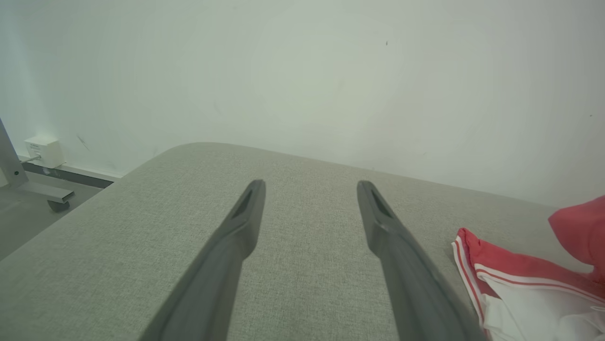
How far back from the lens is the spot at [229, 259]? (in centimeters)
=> 7.1 cm.
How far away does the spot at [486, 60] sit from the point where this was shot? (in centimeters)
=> 52.4 cm.
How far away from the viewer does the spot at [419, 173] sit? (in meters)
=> 0.666 m.
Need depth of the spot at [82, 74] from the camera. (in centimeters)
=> 64.0 cm.
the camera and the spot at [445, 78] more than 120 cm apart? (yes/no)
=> No.
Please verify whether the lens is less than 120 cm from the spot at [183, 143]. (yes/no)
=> Yes.
